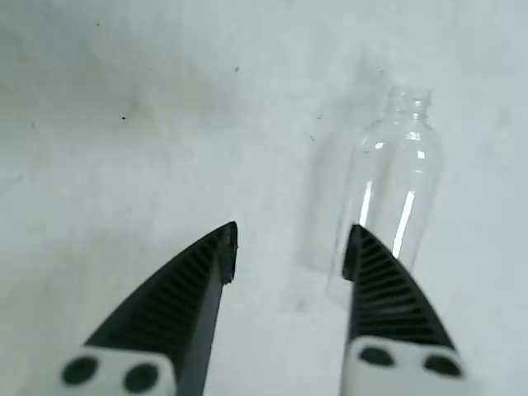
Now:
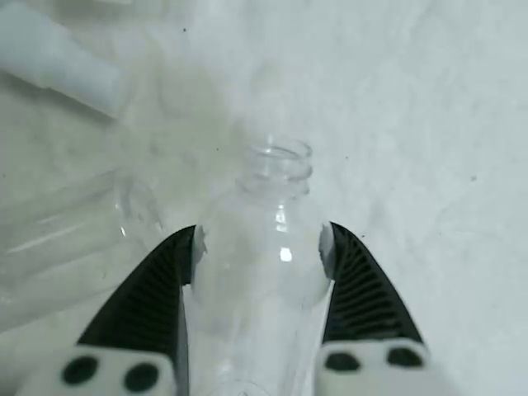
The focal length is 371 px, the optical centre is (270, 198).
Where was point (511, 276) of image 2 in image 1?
[278, 177]
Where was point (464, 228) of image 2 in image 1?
[231, 122]
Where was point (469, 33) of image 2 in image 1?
out of view
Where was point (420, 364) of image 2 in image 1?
on the gripper
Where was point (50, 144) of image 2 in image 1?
out of view
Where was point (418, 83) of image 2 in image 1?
out of view
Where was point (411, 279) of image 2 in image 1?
[179, 169]
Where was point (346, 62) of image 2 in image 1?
out of view
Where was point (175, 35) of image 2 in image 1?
out of view
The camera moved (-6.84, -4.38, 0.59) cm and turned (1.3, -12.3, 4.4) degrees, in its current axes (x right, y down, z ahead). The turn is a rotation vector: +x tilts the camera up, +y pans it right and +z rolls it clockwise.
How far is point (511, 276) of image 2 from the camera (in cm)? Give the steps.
Same point in image 1: (278, 177)
Lens distortion: small
With the camera's turn undone = (278, 177) rotated by (-1.3, 12.3, -4.4) degrees = (358, 181)
Disparity in x = 358 - 511 = -153 px
Pixels from centre = 358 - 270 = 88 px
Depth = (focal length * move right - pixels from centre * move ahead) / disparity = (371 * (-6.84) - 88 * 0.59) / (-153) = (-2537.64 - 51.92) / (-153) = -2589.56 / (-153) = 16.9 cm
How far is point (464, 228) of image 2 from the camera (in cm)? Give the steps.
Same point in image 1: (231, 122)
Lens distortion: small
With the camera's turn undone = (231, 122) rotated by (-1.3, 12.3, -4.4) degrees = (305, 131)
Disparity in x = 305 - 464 = -159 px
Pixels from centre = 305 - 270 = 35 px
Depth = (focal length * move right - pixels from centre * move ahead) / disparity = (371 * (-6.84) - 35 * 0.59) / (-159) = (-2537.64 - 20.65) / (-159) = -2558.29 / (-159) = 16.1 cm
